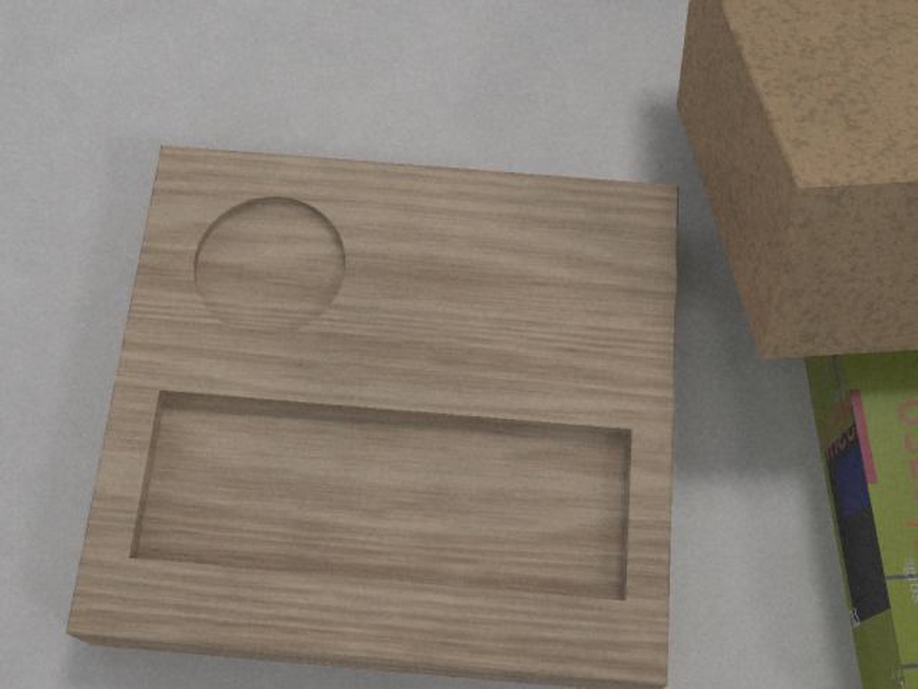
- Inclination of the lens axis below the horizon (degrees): 69
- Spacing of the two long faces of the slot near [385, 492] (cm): 3.9
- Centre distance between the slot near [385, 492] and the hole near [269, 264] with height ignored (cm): 6.3
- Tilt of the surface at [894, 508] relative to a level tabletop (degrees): 0
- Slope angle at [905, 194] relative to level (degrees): 66
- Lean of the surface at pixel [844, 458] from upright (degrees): 0
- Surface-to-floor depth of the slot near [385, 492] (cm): 0.6
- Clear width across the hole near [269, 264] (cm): 3.7
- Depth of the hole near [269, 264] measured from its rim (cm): 0.3
